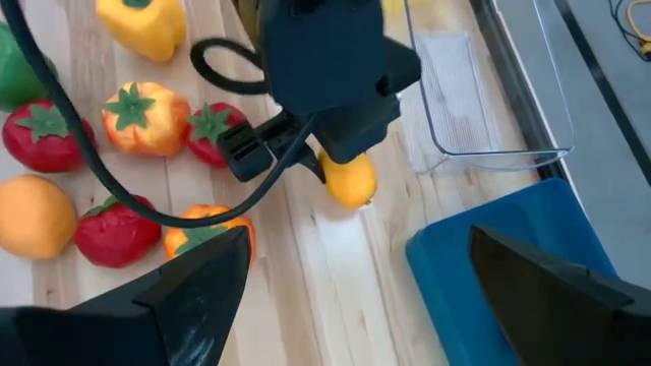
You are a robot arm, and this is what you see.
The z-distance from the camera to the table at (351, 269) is 14 inches.
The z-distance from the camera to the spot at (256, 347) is 13 inches.
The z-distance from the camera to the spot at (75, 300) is 12 inches.
